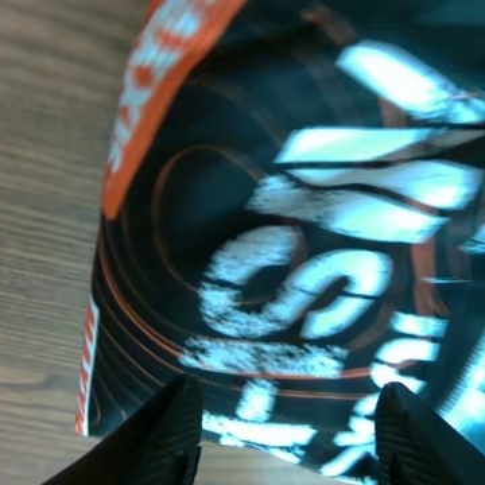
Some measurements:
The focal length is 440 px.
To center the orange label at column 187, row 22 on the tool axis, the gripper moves 2.7 cm left and 7.4 cm up.
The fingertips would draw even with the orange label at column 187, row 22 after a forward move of 6.0 cm.
